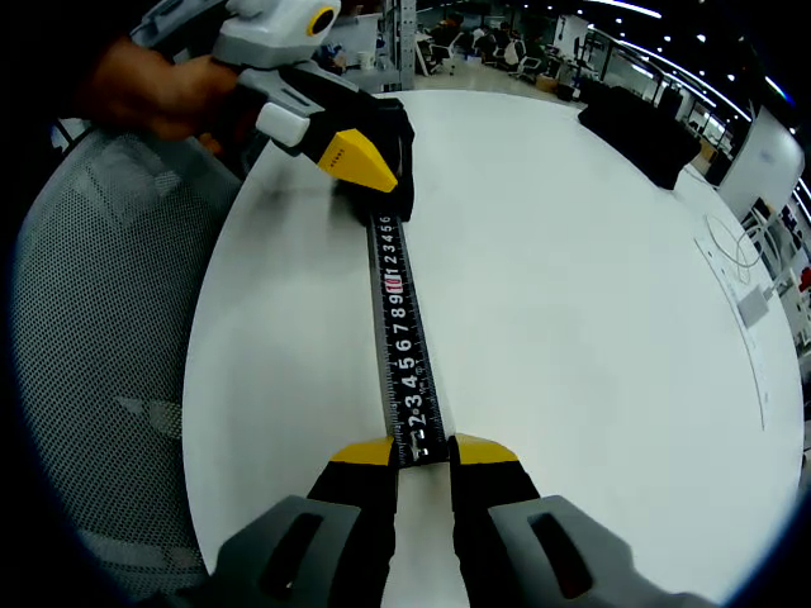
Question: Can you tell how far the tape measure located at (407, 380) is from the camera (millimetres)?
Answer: Looks like 127 millimetres.

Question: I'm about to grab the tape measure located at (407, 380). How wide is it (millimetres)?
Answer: About 24 millimetres across.

